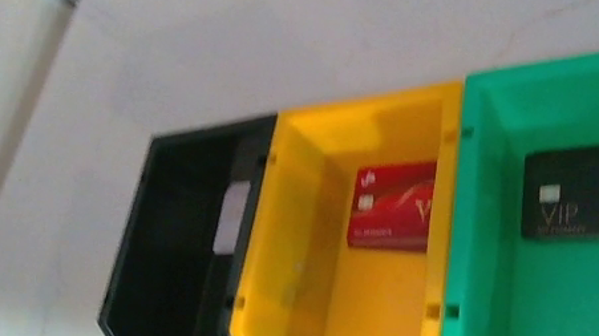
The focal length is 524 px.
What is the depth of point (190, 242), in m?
0.406
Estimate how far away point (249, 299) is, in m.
0.286
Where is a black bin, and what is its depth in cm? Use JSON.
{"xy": [174, 282], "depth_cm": 39.1}
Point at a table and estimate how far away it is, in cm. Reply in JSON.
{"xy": [473, 1], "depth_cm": 38.0}
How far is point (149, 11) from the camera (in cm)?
61.9
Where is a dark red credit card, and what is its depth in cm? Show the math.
Position in the image: (393, 203)
Edge pixels: (387, 250), (394, 166)
Size in the image = √((394 - 387)² + (250 - 166)²) = 84 px
Physical size ≈ 5.6 cm
Distance = focal length · physical size / size in the image = 524 · 5.6 / 84 = 34.9 cm
